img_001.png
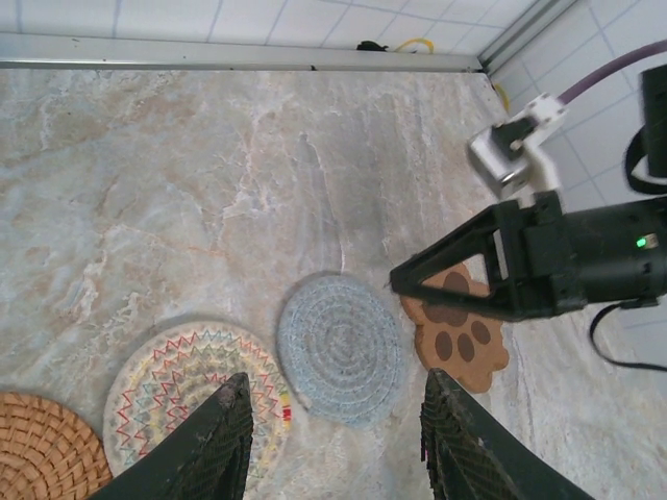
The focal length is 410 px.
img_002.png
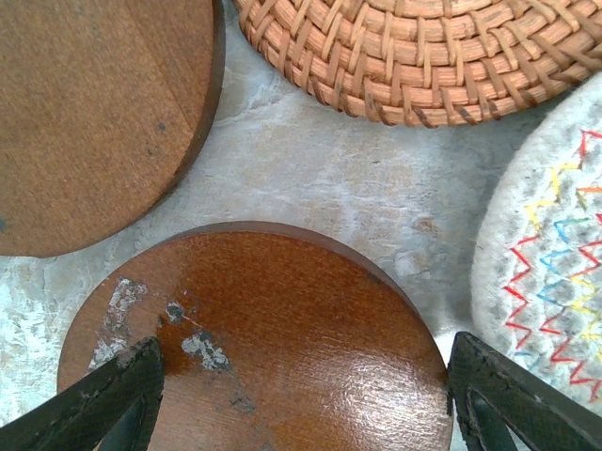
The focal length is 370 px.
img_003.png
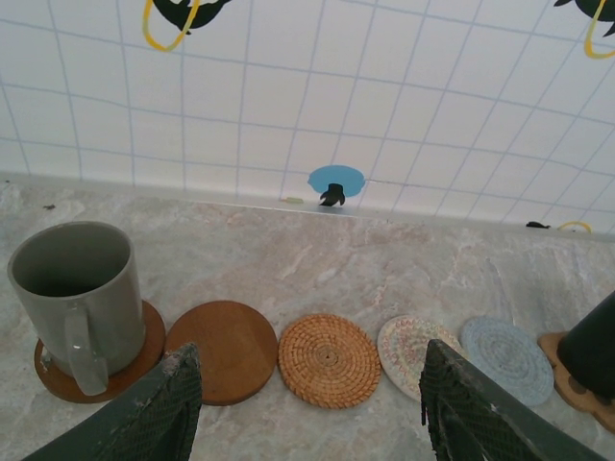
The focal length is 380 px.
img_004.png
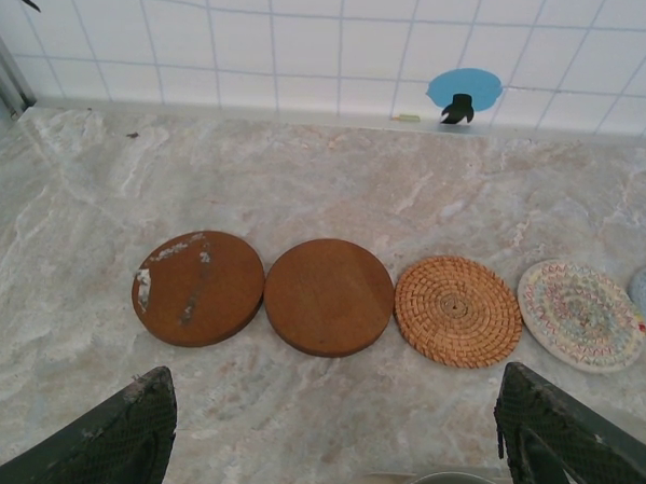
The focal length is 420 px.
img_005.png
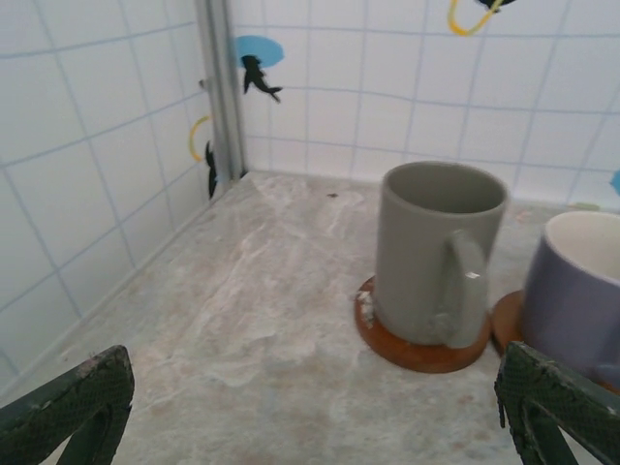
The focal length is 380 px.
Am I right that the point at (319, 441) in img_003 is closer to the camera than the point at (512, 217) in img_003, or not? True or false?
True

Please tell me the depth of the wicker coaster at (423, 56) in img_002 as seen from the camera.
The wicker coaster at (423, 56) in img_002 sits about 8.2 cm away.

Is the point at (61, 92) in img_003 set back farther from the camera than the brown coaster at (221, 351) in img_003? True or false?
True

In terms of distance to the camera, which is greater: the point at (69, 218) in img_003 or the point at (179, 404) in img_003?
The point at (69, 218) in img_003, I'd say.

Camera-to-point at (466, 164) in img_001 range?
That's 46.7 cm.

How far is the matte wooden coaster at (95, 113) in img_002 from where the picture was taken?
It's roughly 9.0 cm from the lens.

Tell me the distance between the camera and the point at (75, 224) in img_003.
The depth is 29.8 cm.

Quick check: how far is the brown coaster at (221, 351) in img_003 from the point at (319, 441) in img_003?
Approximately 12.1 cm.

